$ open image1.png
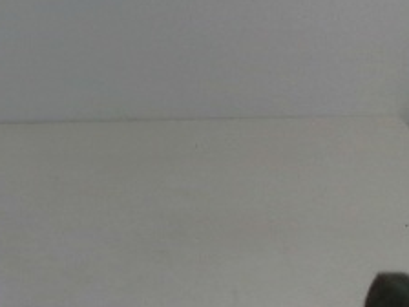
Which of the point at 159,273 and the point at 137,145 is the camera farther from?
the point at 137,145
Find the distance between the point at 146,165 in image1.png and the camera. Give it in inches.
~23.2 inches
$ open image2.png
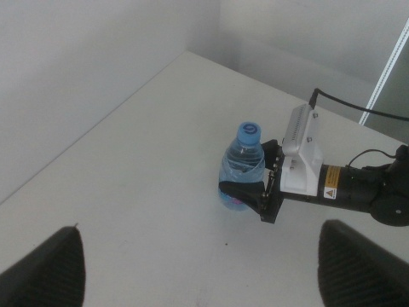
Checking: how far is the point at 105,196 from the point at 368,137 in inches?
~19.5 inches
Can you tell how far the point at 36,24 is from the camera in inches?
~20.7 inches
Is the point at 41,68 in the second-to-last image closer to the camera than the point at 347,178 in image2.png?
no
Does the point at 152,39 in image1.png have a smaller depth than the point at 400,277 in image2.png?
no
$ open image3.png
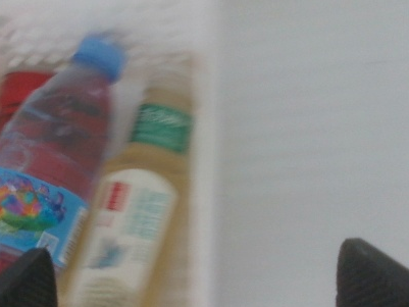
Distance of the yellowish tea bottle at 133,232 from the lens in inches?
~10.0 inches
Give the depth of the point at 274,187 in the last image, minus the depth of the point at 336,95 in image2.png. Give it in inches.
-24.8 inches
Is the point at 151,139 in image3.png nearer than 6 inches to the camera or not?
no
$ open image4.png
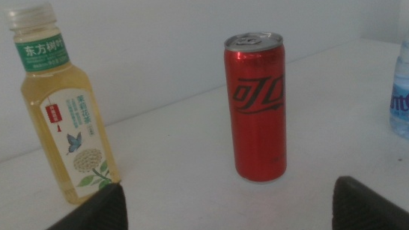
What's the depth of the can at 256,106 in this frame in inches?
~12.1 inches
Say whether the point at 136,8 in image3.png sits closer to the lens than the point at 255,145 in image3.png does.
yes
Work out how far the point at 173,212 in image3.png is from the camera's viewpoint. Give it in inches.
~10.4 inches
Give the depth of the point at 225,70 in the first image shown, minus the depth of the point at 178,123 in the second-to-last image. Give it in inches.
14.7 inches
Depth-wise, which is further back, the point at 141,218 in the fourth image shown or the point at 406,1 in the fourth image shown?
the point at 406,1 in the fourth image shown
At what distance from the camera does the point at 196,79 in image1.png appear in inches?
~25.8 inches
